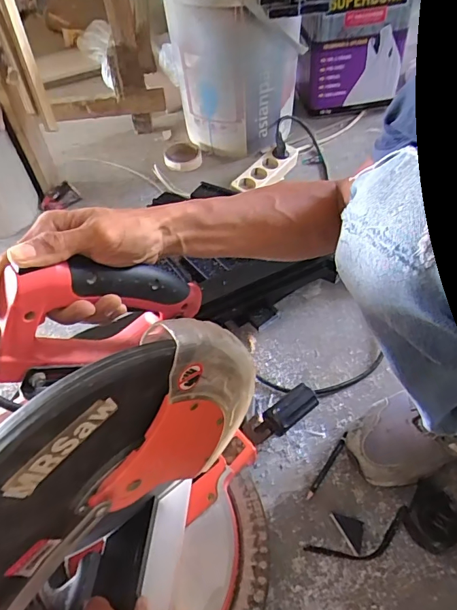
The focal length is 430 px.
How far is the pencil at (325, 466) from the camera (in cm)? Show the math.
Edge pixels: (346, 435), (306, 498)
True size across the line of sight ≈ 10.3 cm
Apparent size = √((346 − 306)² + (498 − 435)²) = 75 px
Distance from the camera = focal length × true size / apparent size = 430 × 10.3 / 75 = 59.1 cm
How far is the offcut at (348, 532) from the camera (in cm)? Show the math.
Edge pixels: (332, 511), (360, 555)
True size across the line of sight ≈ 6.3 cm
Apparent size = √((360 − 332)² + (555 − 511)²) = 52 px
Distance from the camera = focal length × true size / apparent size = 430 × 6.3 / 52 = 52.1 cm
